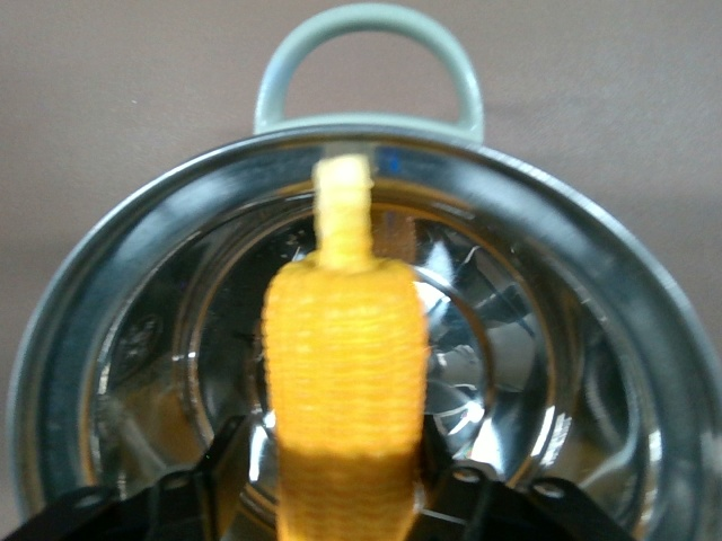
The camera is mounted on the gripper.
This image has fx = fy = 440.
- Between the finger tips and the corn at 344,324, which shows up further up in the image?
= the corn at 344,324
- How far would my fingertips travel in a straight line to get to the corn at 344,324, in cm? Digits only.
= 5.6
